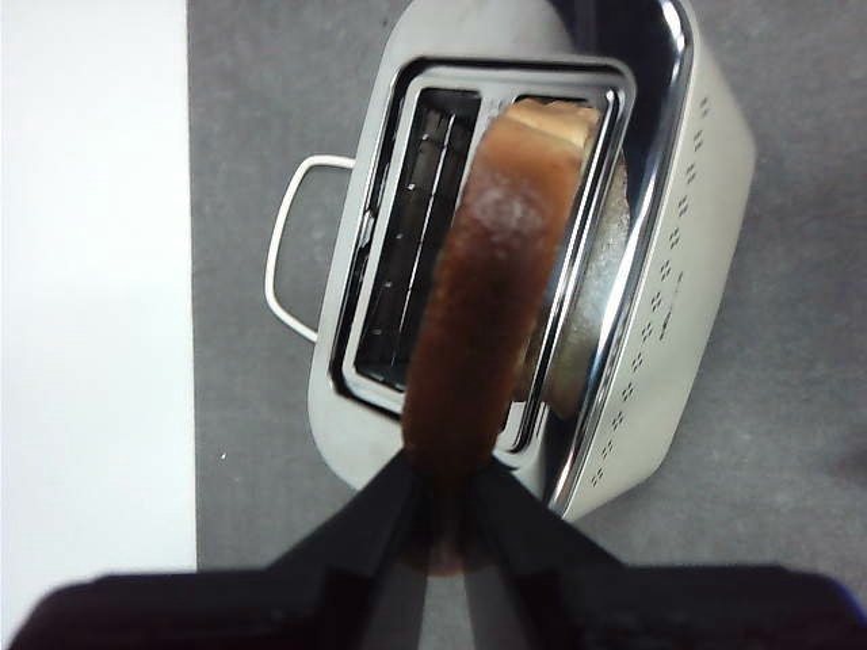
Q1. How long is the slice @ x=484, y=291, as best you can tell?
A1. ~66 millimetres.

Q2. How wide is the slice @ x=484, y=291 from the gripper's point of view?
A2. ~17 millimetres.

Q3. Quick one: depth of the slice @ x=484, y=291?
A3. ~93 millimetres.

